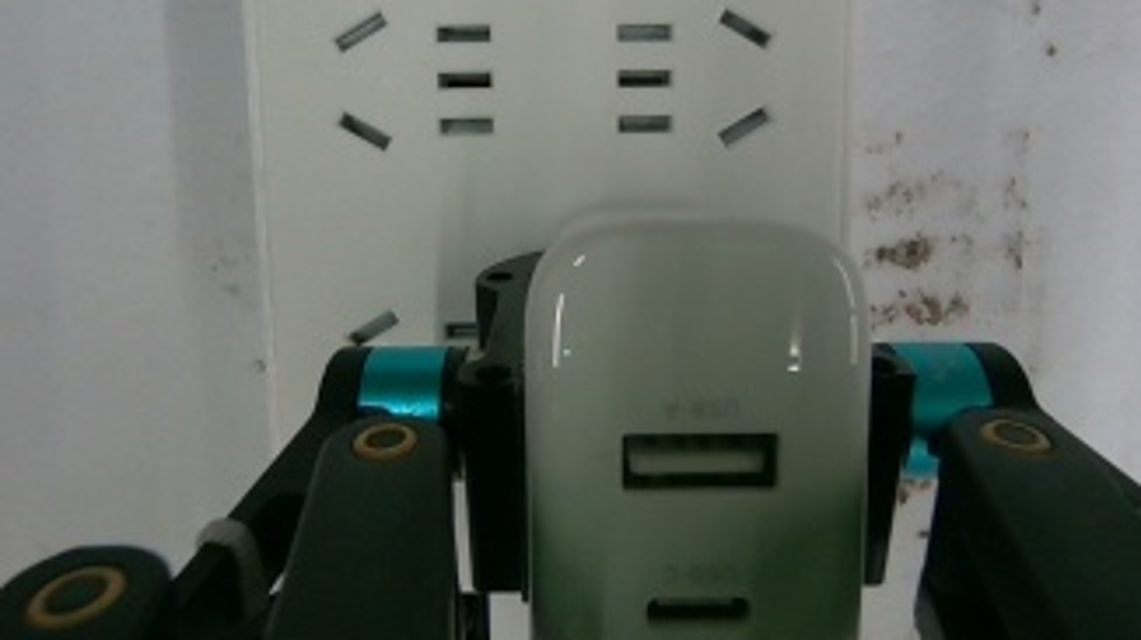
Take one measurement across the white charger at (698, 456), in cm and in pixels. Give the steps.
Physical size ≈ 3.2 cm
Endpoints: (526, 456), (866, 456)
Apparent size = 866 - 526 = 340 px
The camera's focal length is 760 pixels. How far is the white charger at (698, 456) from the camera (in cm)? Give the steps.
Depth = focal length * physical size / apparent size = 760 * 3.2 / 340 = 7.2 cm
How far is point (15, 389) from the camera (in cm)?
13.8
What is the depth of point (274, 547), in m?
0.072
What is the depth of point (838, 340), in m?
0.071
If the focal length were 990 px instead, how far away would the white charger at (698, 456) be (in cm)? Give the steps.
Depth = focal length * physical size / apparent size = 990 * 3.2 / 340 = 9.3 cm
